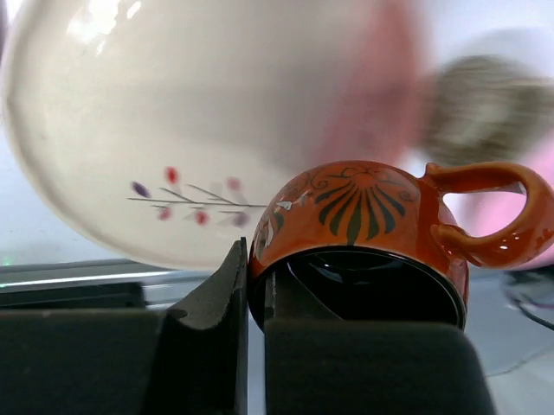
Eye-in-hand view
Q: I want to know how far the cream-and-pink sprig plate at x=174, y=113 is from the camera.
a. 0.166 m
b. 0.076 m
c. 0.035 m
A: a. 0.166 m
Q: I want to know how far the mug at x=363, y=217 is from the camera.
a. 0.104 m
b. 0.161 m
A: a. 0.104 m
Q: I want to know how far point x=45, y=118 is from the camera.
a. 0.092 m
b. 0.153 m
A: b. 0.153 m
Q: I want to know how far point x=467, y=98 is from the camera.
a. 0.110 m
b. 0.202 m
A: b. 0.202 m
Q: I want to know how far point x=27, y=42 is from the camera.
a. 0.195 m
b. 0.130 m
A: b. 0.130 m
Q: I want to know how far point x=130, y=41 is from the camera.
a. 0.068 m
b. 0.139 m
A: b. 0.139 m
